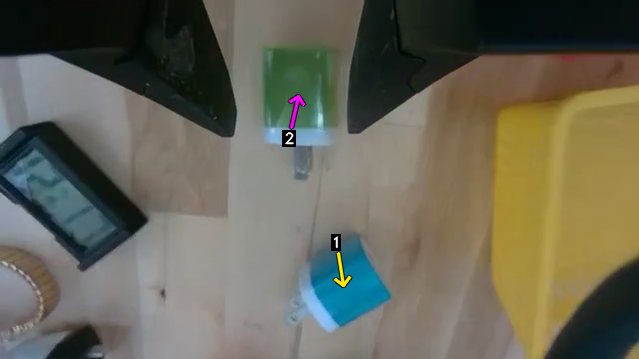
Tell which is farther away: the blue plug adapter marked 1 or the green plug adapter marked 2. Farther: the blue plug adapter
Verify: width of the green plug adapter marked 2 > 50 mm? no
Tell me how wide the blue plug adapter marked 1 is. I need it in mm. I'd estimate 34 mm.
